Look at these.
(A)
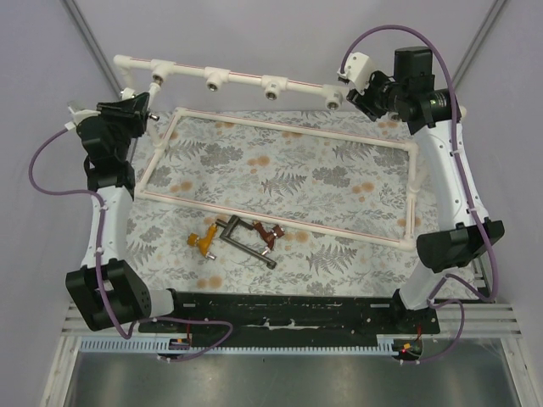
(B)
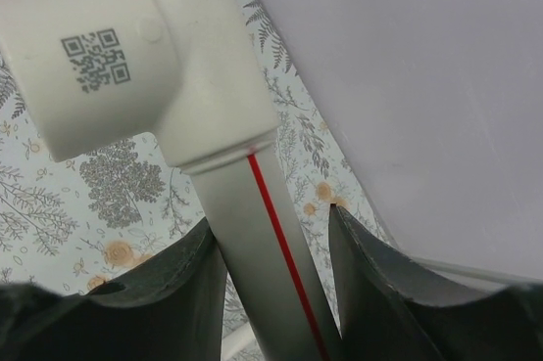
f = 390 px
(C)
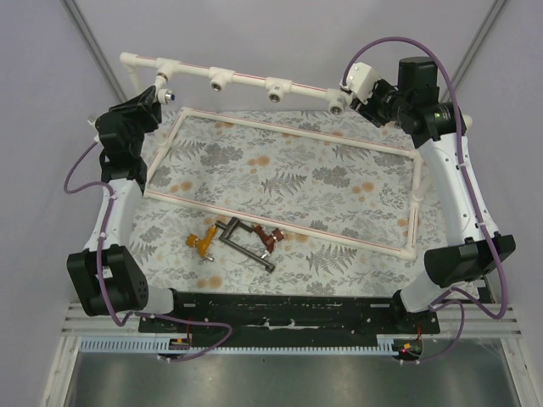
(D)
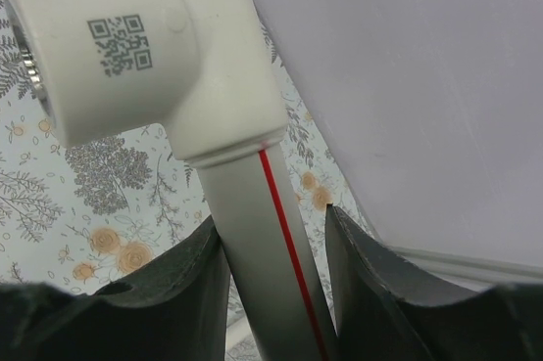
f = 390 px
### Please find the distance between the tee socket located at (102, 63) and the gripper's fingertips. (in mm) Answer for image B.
About 90 millimeters.

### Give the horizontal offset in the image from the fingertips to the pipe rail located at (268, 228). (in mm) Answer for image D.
Left: 3 millimeters.

